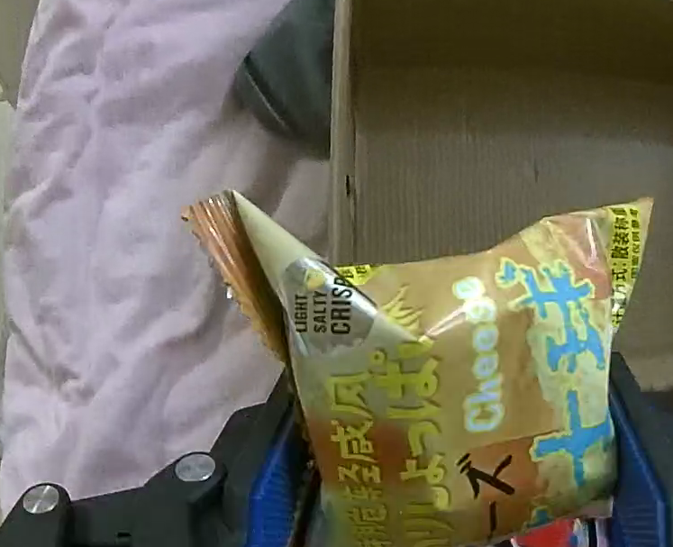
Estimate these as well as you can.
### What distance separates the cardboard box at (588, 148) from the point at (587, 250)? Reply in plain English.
The 3D distance between the cardboard box at (588, 148) and the point at (587, 250) comes to 24.6 cm.

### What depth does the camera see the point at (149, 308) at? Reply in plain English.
Seen from the camera, the point at (149, 308) lies at a depth of 31.1 cm.

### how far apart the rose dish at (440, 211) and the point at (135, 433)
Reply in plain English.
I can't spot any rose dish.

